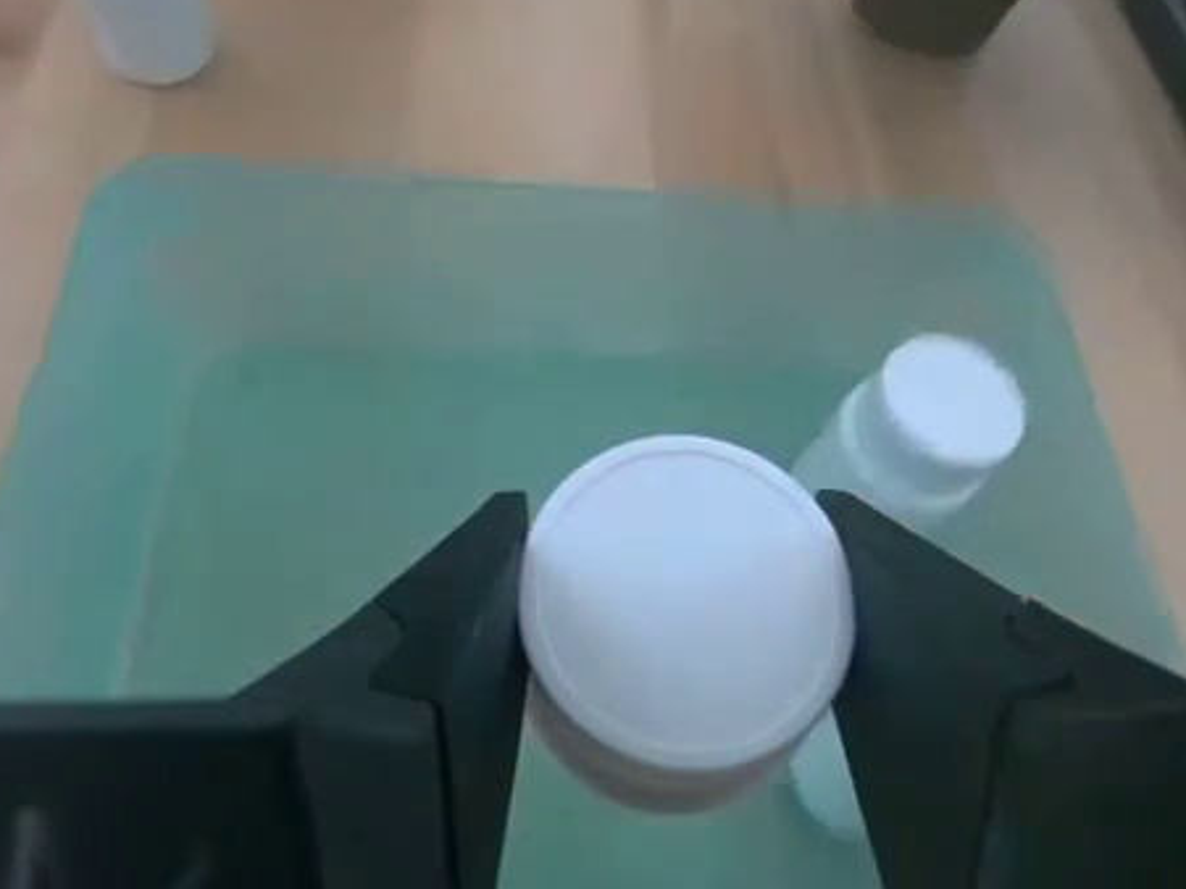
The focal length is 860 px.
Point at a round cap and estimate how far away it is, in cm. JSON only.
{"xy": [687, 595], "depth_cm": 8.8}
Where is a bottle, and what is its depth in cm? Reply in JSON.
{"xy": [921, 437], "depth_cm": 19.8}
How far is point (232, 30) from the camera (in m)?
0.34
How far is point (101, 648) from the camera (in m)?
0.21
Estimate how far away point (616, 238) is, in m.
0.24
